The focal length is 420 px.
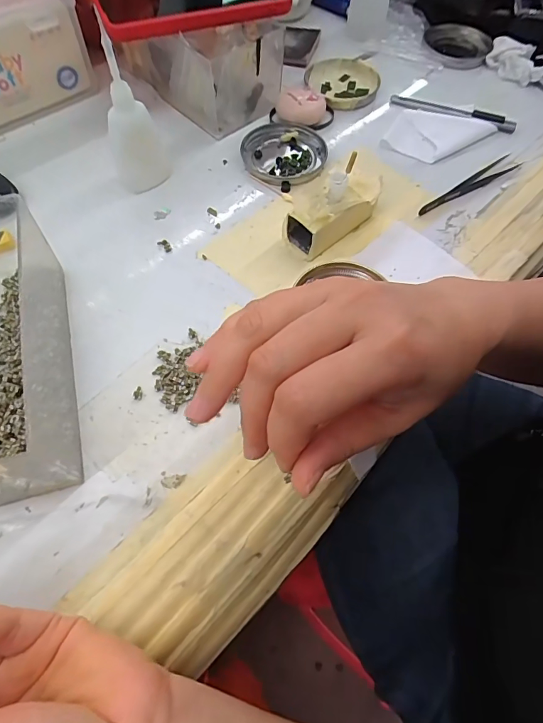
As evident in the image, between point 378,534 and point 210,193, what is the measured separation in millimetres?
324

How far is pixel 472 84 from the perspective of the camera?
461 mm

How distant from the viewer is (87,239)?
0.339 meters

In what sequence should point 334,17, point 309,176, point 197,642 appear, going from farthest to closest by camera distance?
1. point 334,17
2. point 309,176
3. point 197,642

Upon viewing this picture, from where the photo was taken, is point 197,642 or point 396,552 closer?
point 197,642

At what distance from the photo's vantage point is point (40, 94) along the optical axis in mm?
402

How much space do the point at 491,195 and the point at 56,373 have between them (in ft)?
1.274

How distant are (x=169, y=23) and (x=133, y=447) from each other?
34.2cm

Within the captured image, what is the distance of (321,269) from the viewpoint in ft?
1.064

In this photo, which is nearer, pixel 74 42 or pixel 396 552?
pixel 396 552

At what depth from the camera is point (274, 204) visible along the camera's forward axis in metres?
0.367

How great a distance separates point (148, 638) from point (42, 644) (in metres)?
0.051

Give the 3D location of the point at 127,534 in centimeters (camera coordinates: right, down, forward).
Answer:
(-8.3, 10.0, 24.1)

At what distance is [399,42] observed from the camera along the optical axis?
487 millimetres

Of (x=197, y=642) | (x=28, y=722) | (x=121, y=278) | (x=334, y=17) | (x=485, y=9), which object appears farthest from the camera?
(x=334, y=17)

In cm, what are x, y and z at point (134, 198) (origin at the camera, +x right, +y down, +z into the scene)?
(-11.9, -14.2, 36.2)

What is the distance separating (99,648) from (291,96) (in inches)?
17.52

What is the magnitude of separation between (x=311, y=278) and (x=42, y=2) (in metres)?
0.348

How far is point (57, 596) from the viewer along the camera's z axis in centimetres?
22.5

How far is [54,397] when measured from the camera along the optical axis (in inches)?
10.22

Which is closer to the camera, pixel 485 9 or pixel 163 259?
pixel 163 259

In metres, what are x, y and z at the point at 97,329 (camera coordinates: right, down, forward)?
(-0.128, -0.023, 0.304)

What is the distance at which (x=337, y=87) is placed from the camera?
452mm
